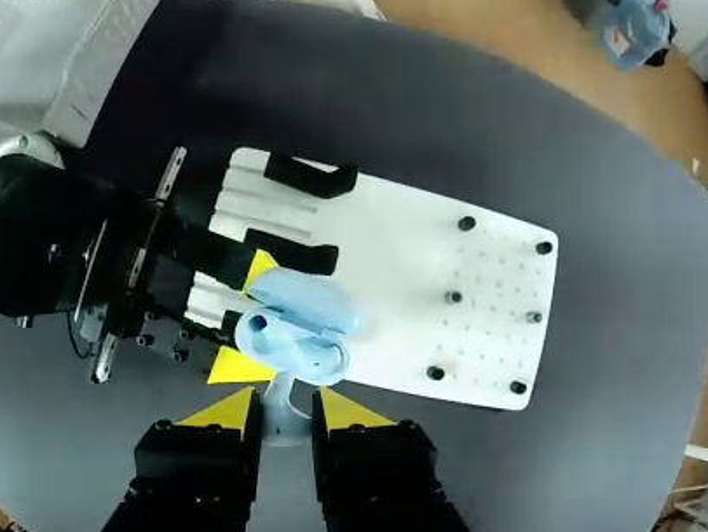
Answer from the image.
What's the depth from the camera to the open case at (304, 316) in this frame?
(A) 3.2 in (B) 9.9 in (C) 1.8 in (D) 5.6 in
D
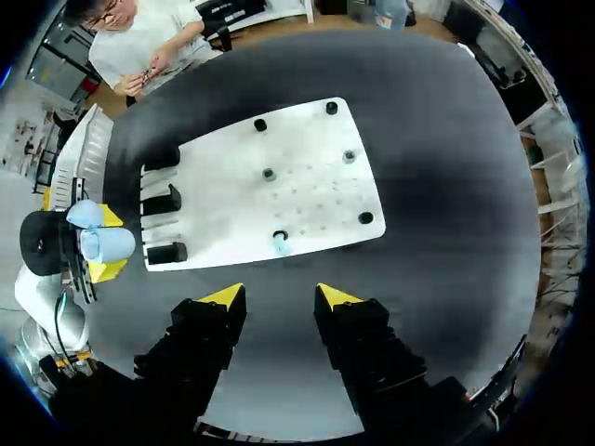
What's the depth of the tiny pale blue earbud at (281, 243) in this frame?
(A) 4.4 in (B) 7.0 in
B
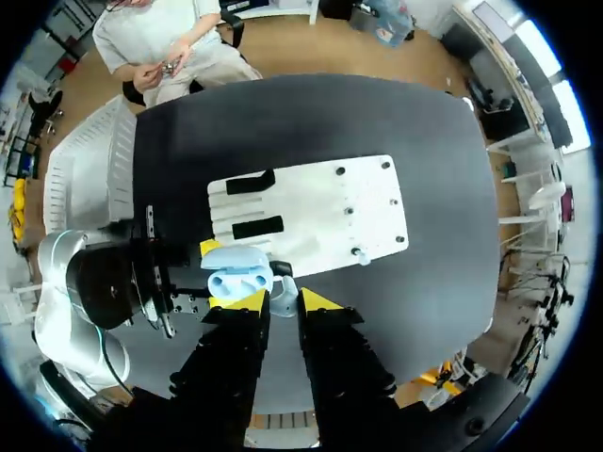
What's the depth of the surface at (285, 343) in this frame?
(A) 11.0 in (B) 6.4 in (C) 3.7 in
A
